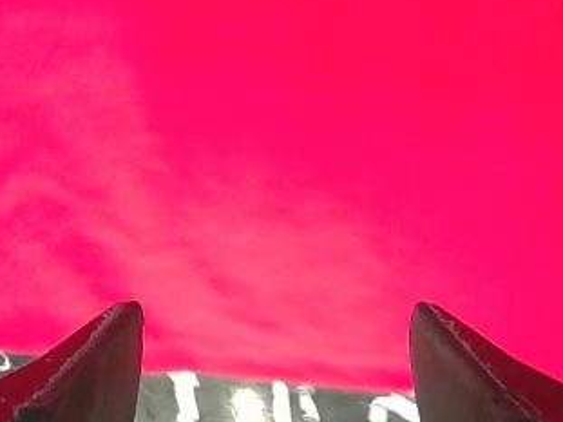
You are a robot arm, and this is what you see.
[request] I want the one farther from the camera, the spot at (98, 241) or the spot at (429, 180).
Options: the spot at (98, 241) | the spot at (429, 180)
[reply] the spot at (98, 241)
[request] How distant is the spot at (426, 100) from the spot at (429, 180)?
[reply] 2.3 centimeters.
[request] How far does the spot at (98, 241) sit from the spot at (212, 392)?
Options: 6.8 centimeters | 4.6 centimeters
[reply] 6.8 centimeters
